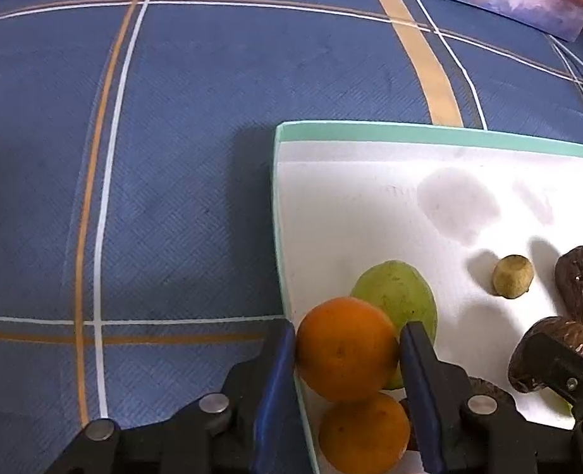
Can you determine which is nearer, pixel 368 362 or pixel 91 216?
pixel 368 362

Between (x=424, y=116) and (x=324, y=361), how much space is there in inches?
6.96

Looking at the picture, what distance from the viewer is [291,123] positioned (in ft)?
0.56

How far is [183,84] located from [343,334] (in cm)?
16.9

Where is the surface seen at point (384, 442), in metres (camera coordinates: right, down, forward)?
(0.031, 0.074, 0.123)

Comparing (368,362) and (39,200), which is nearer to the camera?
(368,362)

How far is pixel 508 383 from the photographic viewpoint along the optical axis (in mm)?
170

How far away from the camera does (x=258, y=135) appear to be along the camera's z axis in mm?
203

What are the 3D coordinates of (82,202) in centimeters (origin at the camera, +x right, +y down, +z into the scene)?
(-10.4, -1.6, 17.2)

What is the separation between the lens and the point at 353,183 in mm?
200

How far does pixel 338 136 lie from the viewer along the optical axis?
18.7 cm

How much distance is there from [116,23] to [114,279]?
0.18 metres

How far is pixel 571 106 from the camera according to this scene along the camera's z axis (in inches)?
11.44

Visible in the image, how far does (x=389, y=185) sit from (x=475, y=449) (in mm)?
160

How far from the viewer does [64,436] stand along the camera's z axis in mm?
130

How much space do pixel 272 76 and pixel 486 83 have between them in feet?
0.56

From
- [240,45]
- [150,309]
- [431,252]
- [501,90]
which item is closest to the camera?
[150,309]

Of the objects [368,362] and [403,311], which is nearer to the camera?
[368,362]

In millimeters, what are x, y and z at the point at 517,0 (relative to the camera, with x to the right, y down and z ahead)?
(238, -260, 312)

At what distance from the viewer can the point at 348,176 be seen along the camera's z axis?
0.20 m

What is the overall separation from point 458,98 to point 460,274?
0.428ft

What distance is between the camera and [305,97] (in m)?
0.22

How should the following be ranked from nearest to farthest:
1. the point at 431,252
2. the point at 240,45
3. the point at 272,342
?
the point at 272,342
the point at 431,252
the point at 240,45
